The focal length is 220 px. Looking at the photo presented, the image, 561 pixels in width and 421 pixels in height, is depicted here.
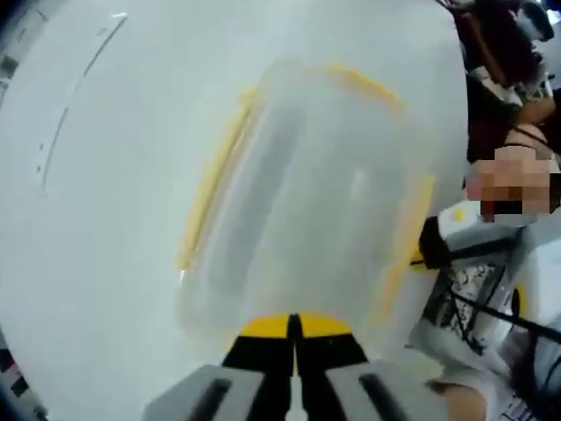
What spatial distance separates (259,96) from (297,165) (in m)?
0.076

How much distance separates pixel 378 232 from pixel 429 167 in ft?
0.341

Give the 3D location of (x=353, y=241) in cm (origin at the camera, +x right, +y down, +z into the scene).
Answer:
(6.9, 2.9, 19.4)

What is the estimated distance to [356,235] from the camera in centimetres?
19.4

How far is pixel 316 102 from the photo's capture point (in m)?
0.187

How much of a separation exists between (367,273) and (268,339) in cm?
15.2

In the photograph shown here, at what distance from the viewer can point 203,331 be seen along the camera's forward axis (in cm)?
18.3

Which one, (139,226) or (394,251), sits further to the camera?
(394,251)

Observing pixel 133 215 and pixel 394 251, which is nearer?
pixel 133 215

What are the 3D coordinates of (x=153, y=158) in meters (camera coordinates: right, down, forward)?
(-0.120, -0.049, 0.174)

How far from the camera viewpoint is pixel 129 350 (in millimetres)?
174

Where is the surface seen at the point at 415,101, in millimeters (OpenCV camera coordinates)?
(161, -133, 198)

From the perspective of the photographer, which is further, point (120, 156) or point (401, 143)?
point (401, 143)

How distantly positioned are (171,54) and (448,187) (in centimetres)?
36.1

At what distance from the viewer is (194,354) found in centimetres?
18.2

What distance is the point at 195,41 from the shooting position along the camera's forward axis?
17.2cm

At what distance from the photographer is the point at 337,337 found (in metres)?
0.071

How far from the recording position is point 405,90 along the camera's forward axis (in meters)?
0.196

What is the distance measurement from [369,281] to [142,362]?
0.291m

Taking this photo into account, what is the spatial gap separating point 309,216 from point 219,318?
130 millimetres

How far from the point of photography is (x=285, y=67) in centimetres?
18.3
